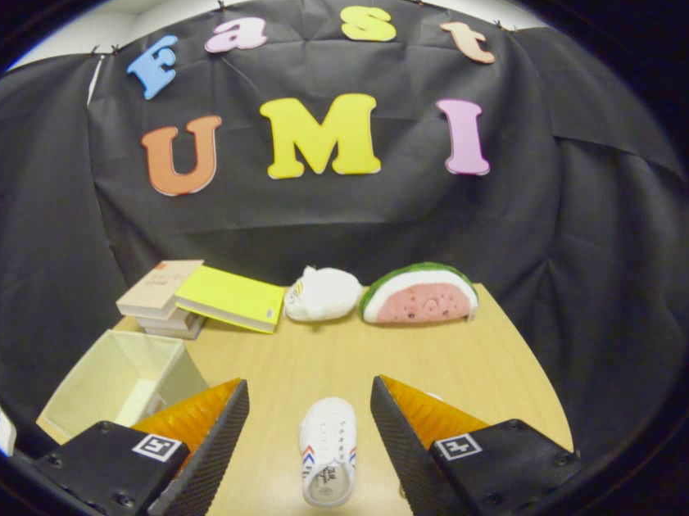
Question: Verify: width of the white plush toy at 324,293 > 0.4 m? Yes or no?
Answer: No.

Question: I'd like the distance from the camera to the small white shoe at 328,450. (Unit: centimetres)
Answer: 26.8 cm.

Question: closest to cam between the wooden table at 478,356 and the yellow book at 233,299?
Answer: The wooden table.

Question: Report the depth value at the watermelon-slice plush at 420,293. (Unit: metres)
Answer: 0.569 m.

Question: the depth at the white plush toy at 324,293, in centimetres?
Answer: 61.2 cm.

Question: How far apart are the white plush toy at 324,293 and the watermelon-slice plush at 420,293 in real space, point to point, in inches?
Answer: 8.8 in.

